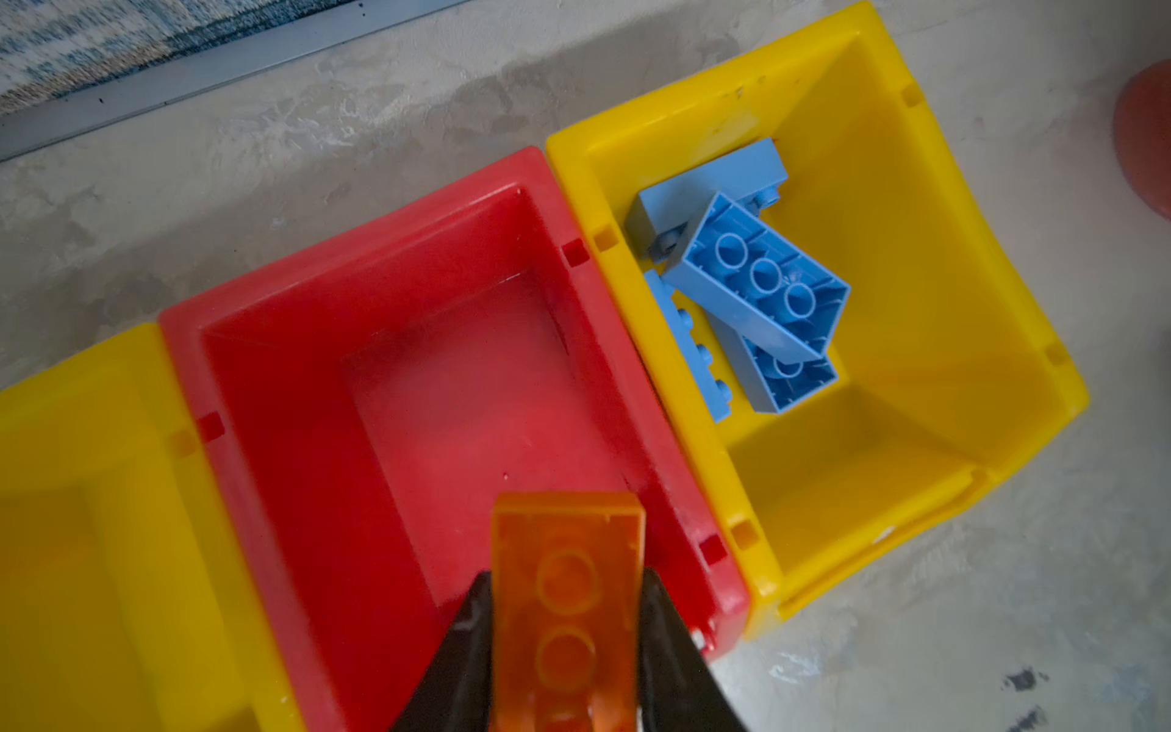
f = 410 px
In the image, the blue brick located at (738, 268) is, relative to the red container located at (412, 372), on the right.
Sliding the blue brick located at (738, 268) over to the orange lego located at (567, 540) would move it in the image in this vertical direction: down.
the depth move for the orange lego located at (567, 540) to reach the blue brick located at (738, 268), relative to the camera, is farther
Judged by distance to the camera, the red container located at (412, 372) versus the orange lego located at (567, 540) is farther.
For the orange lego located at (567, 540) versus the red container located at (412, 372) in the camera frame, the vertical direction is down.
